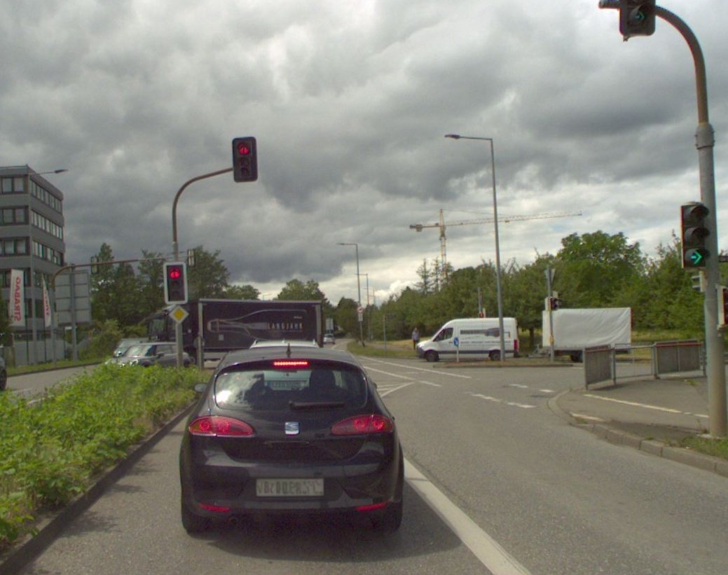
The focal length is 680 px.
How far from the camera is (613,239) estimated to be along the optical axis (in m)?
65.9

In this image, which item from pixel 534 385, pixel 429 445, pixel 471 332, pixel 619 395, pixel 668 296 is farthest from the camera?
pixel 668 296

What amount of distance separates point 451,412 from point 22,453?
9.21 metres

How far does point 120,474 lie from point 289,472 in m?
3.29

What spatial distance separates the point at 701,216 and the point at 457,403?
7365mm

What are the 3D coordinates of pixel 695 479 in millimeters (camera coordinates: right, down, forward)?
(3310, 1972, 7493)

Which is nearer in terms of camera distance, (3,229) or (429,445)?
(429,445)

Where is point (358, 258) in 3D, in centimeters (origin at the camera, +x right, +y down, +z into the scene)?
(-110, -271, 6750)

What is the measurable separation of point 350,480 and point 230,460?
875 mm

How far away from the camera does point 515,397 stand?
55.2ft

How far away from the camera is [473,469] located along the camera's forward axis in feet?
25.9

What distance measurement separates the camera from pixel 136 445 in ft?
27.5

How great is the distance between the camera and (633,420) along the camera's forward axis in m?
11.8

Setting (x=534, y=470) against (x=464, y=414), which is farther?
(x=464, y=414)

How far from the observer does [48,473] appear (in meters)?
5.13

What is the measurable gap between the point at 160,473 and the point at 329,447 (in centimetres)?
338

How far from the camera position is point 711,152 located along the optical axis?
9725mm

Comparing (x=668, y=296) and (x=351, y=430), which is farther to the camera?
(x=668, y=296)

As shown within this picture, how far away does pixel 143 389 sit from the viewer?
1322 cm

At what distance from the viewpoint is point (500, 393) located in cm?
1802

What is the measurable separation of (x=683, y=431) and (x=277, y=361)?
7.10 m

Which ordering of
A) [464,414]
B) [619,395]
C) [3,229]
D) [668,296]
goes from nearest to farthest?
[464,414]
[619,395]
[668,296]
[3,229]

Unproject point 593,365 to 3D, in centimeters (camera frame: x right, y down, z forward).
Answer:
(551, 199, 1797)
